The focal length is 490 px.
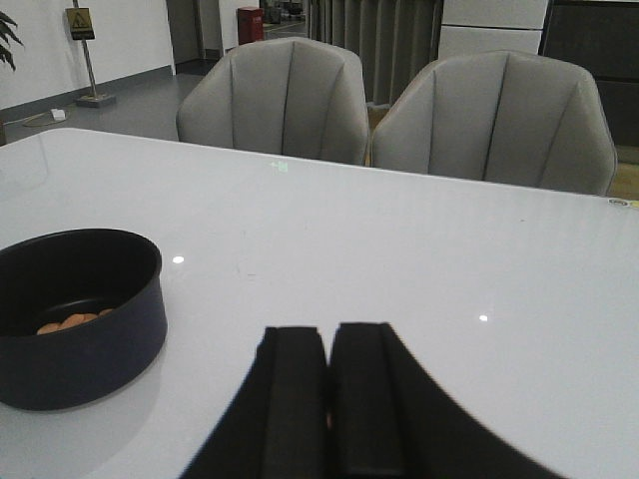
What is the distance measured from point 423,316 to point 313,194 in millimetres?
335

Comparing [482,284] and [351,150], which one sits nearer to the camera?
[482,284]

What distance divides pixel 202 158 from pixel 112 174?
16.3 centimetres

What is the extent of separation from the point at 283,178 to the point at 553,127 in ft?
1.83

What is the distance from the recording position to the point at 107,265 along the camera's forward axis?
1.716ft

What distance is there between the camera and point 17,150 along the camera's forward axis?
0.97 meters

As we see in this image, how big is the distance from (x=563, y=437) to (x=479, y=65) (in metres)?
0.86

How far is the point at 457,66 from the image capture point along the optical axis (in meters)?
1.07

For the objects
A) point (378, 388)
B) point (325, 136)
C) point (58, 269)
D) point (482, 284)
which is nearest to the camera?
point (378, 388)

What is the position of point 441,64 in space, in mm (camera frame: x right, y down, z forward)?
(274, -359, 1084)

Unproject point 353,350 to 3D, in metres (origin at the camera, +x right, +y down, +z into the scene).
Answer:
(0.008, 0.026, 0.103)

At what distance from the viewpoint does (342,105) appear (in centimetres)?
110.5

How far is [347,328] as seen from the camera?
0.11 metres

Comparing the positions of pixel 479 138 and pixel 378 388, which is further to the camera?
pixel 479 138

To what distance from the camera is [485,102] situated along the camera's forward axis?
1065mm

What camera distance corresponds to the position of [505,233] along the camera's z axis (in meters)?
0.68

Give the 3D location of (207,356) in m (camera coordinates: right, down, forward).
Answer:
(-0.103, 0.121, 0.463)

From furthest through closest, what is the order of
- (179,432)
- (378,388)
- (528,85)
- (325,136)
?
(325,136) → (528,85) → (179,432) → (378,388)

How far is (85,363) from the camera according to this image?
38.9cm

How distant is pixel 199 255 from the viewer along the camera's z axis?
62.7 centimetres

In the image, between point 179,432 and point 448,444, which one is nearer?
point 448,444

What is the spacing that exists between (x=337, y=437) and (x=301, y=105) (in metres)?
1.16

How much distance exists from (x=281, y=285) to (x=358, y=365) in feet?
1.56
